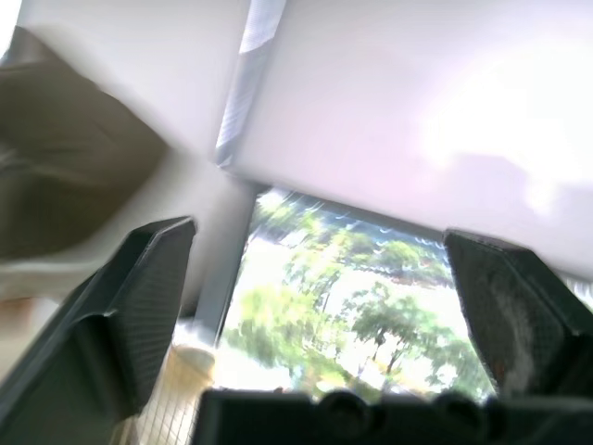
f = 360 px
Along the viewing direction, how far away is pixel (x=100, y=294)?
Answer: 6.5 cm.
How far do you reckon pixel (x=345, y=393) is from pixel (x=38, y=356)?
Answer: 4.9 cm.
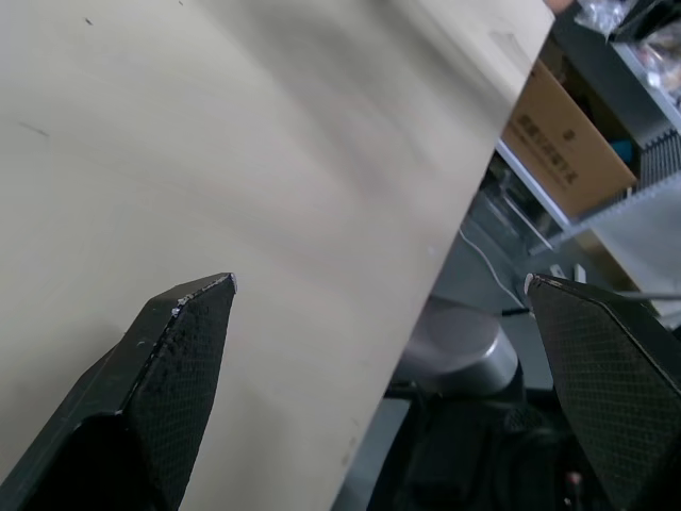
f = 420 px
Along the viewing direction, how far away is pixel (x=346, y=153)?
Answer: 17.9 cm.
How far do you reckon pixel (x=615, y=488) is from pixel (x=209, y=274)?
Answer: 10.0 cm.
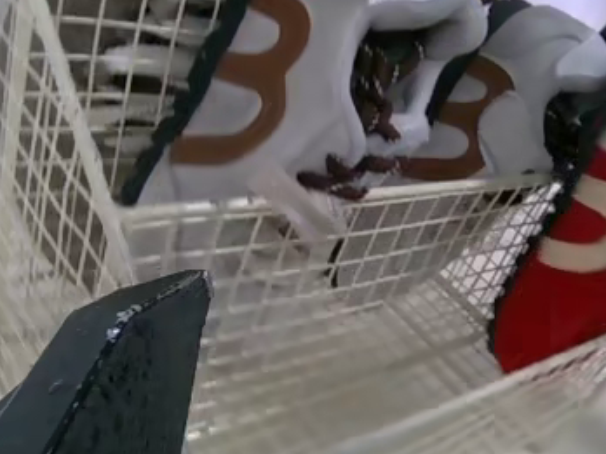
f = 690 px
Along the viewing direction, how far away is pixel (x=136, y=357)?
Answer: 7.9 cm.
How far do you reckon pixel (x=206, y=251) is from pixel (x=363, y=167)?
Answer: 5.0 cm.
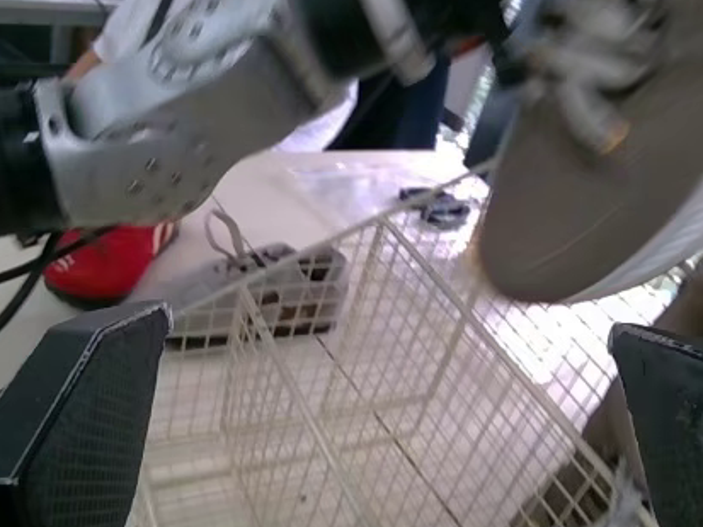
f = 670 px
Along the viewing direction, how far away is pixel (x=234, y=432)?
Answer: 40.9 cm.
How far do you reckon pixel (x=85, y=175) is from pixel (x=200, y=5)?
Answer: 7.4 cm.
